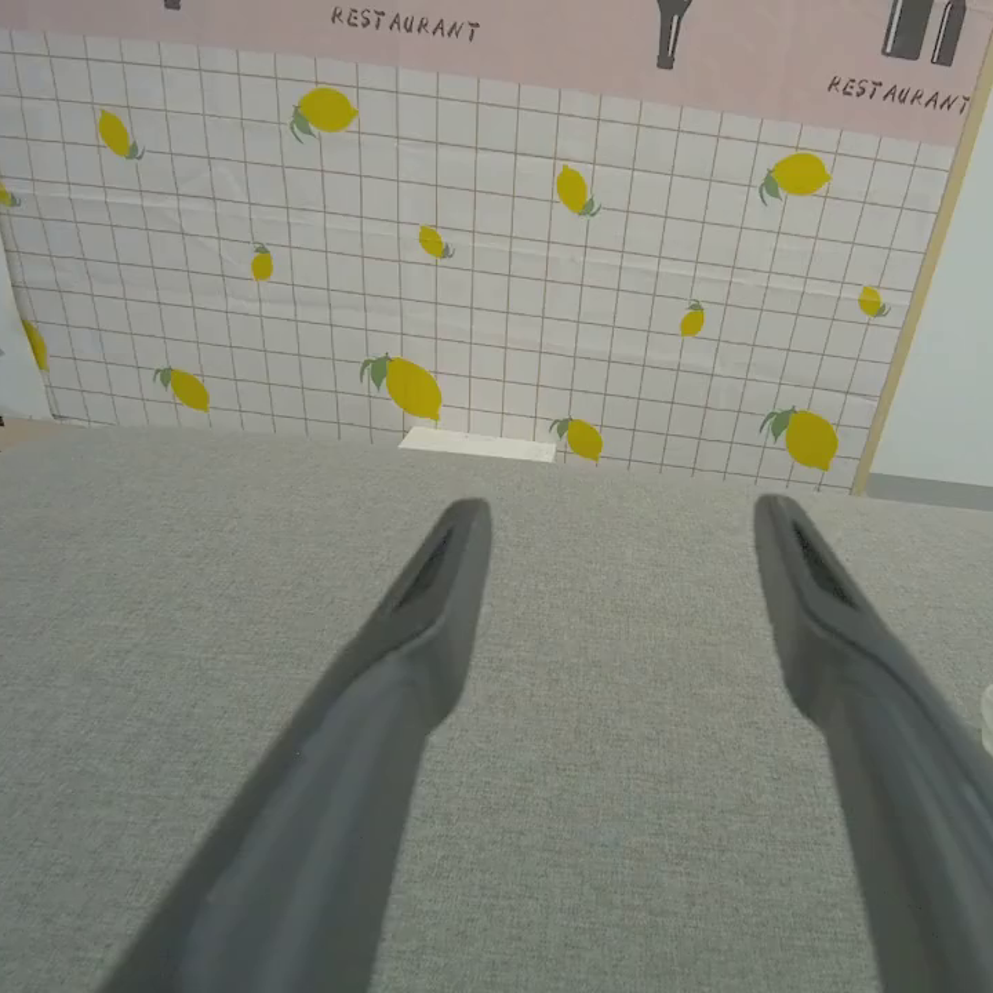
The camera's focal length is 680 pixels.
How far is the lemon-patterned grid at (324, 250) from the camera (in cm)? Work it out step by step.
Real span ≈ 125.3 cm
Endpoints: (1, 221), (906, 304)
Span in pixels = √((906 − 1)² + (304 − 221)²) = 909 px
Distance from the camera = focal length × real span ÷ span in pixels = 680 × 125.3 ÷ 909 = 93.7 cm
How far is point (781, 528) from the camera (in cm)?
11.2
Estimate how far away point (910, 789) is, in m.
0.074
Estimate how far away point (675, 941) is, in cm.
21.2
